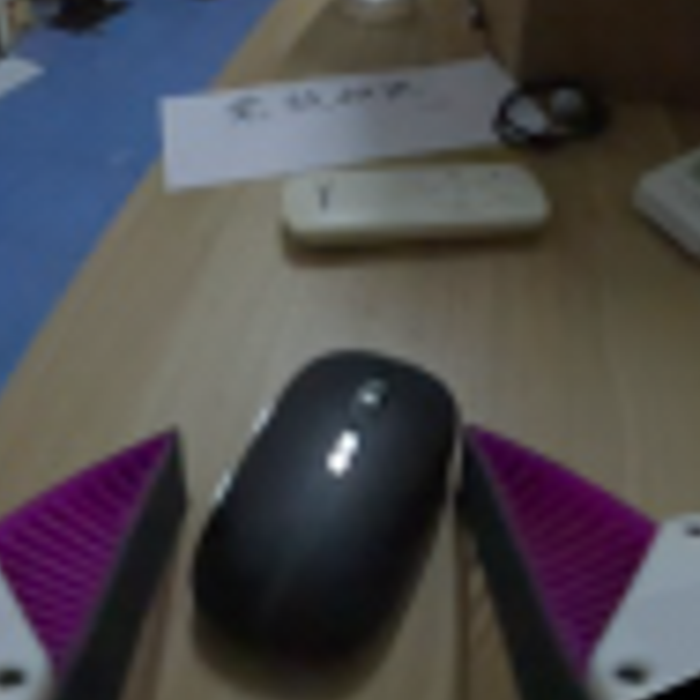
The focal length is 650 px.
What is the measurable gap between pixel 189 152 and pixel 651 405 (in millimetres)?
250

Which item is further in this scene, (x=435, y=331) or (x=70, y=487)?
(x=435, y=331)

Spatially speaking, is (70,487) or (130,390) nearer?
(70,487)

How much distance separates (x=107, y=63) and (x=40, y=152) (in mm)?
520

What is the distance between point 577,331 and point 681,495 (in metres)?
0.081

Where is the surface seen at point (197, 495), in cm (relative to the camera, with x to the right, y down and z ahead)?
(-4.7, 4.8, 20.1)

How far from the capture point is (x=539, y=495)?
13.2 cm

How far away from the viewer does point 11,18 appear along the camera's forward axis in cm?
189.5

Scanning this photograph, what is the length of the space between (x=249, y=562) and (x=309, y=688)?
0.045 metres

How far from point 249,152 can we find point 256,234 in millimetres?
65

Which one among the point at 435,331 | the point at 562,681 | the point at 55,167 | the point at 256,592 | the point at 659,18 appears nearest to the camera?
the point at 562,681

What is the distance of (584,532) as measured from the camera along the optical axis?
0.374 ft

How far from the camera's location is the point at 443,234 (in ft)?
0.895

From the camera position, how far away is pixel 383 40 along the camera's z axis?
41.0 centimetres

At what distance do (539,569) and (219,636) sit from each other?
100 mm

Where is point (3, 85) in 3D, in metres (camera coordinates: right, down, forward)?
(-1.118, -0.799, 1.754)

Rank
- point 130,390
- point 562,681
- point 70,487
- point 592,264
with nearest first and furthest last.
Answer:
point 562,681 → point 70,487 → point 130,390 → point 592,264

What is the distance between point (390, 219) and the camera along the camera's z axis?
27.0 cm

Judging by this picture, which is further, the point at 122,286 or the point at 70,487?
the point at 122,286

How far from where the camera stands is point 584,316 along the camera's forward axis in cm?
25.4

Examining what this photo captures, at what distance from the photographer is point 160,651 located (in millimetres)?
167

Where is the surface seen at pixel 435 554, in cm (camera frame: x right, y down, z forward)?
(2.6, 6.4, 19.2)

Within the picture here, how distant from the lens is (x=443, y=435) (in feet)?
0.621
